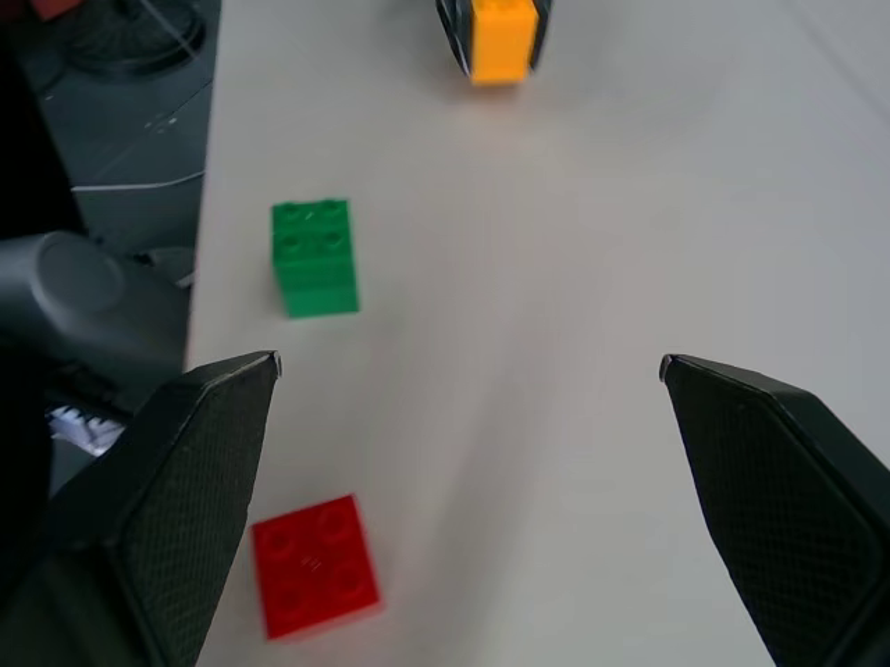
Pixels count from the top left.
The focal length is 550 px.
1. Okay, and how long is the green cube at (313, 264) (inches)? Tell me briefly.
Maybe 1.8 inches.
2. the green cube at (313, 264), width
Use inches. Answer in a sentence.
I'd estimate 1.2 inches.
3. gripper aperture needed for the red cube at (313, 562) (inches)? Tell me briefly.
Just about 1.2 inches.
